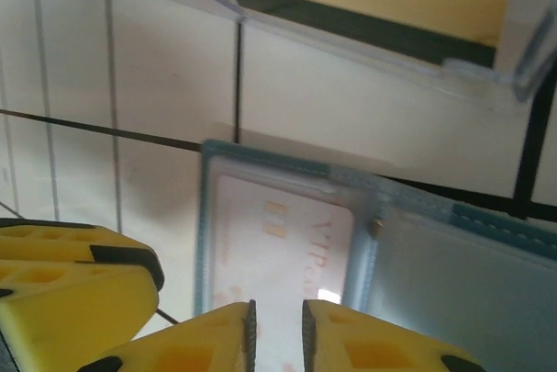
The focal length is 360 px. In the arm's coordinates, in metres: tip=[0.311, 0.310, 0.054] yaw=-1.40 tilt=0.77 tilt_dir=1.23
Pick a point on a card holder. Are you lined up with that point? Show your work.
Card holder: at (464, 275)
Where the gripper would land if it went straight down: (336, 286)
Offset right in the picture ≈ 0.036 m
Offset up in the picture ≈ 0.011 m
Picture right, in the arm's axes = (cos(yaw), sin(yaw)) = (cos(-1.40), sin(-1.40)) = (0.170, -0.985)
Picture up, in the arm's axes = (-sin(yaw), cos(yaw)) = (0.985, 0.170)
Move = offset right × picture right + offset up × picture up = 0.036 × (0.170, -0.985) + 0.011 × (0.985, 0.170) = (0.017, -0.034) m
Target = tip + move = (0.311, 0.310) + (0.017, -0.034) = (0.328, 0.276) m
Length of the move = √(0.017² + (-0.034)²) = 0.038 m
Lined up (within 0.02 m)? 0.038 ≥ 0.02, so no
